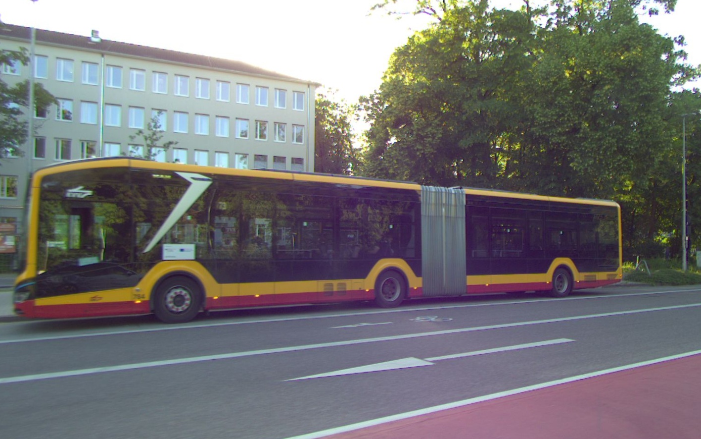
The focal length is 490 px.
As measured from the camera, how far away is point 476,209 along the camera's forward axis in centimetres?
1433

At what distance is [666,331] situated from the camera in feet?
25.3

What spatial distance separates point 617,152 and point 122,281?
20.0 meters

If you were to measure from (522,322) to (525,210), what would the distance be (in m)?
6.69

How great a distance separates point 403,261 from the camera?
1283 cm

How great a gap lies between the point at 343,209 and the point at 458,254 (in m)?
3.57

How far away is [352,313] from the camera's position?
10.5 metres

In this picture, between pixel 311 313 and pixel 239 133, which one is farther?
pixel 239 133

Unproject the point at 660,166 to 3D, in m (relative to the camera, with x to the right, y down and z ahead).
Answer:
(20.72, -3.42, 31.42)

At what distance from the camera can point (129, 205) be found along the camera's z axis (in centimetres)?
984

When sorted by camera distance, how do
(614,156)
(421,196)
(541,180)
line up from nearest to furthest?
(421,196), (614,156), (541,180)

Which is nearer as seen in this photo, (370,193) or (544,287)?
(370,193)

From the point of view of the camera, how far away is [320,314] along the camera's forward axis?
10595 millimetres

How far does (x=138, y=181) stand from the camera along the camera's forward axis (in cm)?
994

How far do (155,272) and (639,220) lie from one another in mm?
40522

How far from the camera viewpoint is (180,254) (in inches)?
402

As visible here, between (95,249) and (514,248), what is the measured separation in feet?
37.5

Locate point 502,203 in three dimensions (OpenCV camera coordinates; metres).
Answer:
(4.65, -0.47, 14.63)

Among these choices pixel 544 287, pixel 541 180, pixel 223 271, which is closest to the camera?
pixel 223 271

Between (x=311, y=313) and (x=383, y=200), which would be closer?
(x=311, y=313)

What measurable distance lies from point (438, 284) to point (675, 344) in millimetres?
7066

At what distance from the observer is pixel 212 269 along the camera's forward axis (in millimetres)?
10518

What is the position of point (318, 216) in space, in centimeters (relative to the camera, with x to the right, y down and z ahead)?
(-74, -7, 1172)
